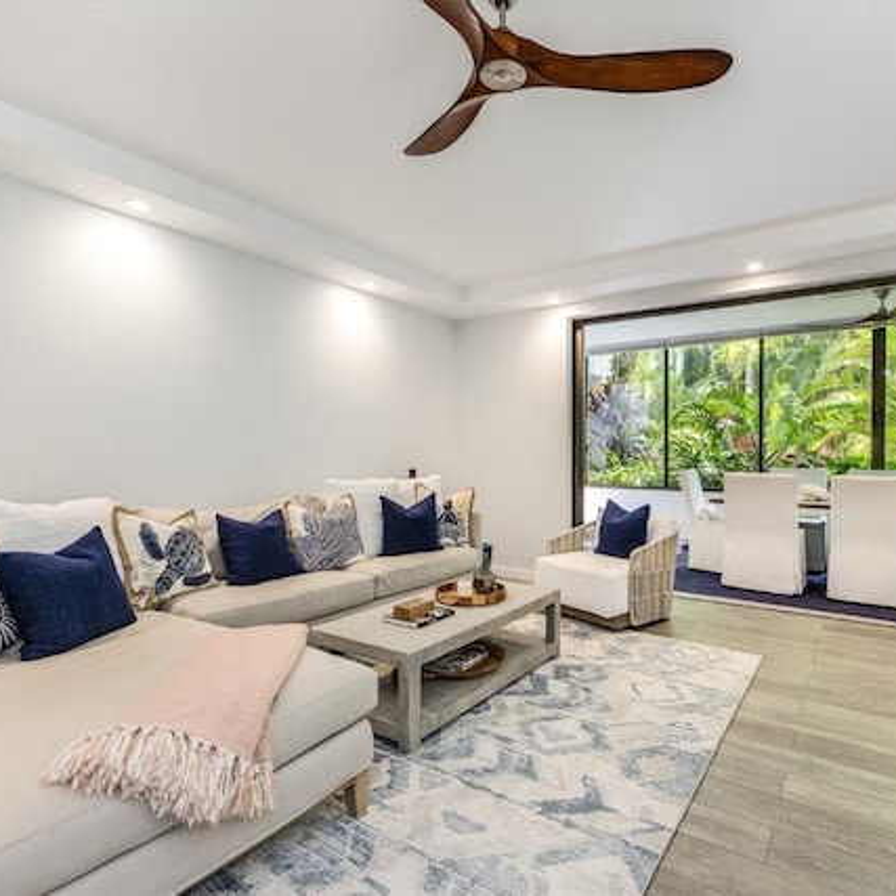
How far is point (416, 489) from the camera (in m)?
4.461
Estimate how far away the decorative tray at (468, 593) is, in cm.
295.5
